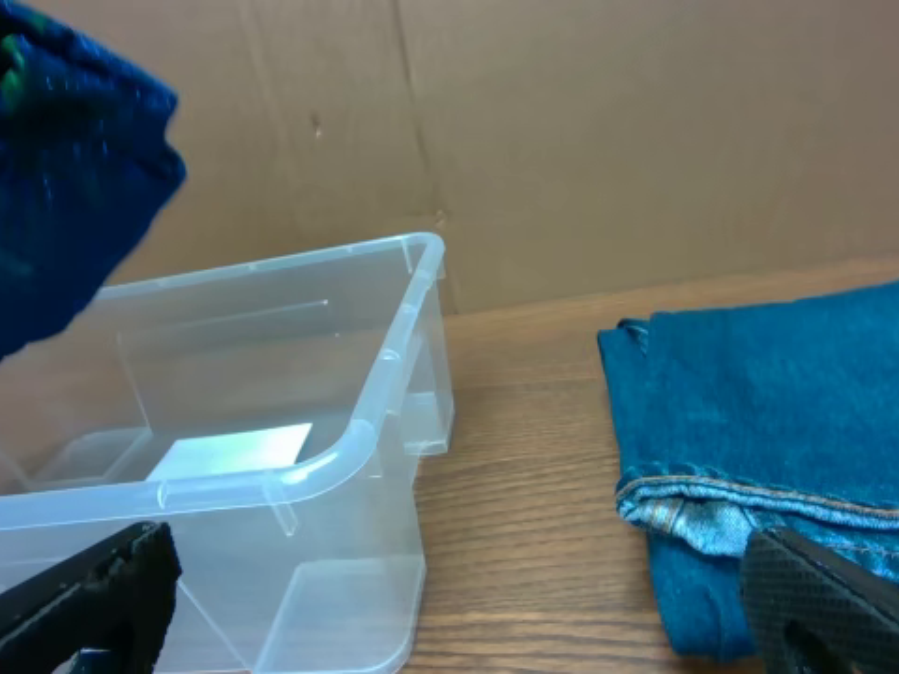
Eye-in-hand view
the garment located at <843, 418> distance from fingertips	0.29 m.
